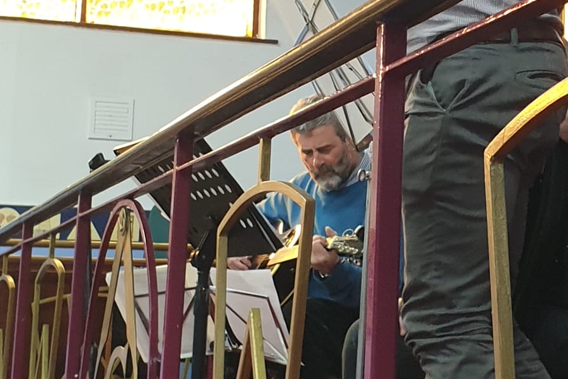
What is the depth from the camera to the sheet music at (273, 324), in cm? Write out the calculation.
Edge pixels: (267, 269), (267, 361)
Real size across the line of sight: about 13.9 cm
Size in the image = 361 - 269 = 92 px
Focal length: about 1290 px
Depth = focal length * real size / size in the image = 1290 * 13.9 / 92 = 194.9 cm
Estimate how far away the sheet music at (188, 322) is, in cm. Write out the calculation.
Edge pixels: (121, 315), (210, 315)
Real size across the line of sight: about 16.0 cm
Size in the image = 210 - 121 = 89 px
Depth = focal length * real size / size in the image = 1290 * 16.0 / 89 = 231.9 cm
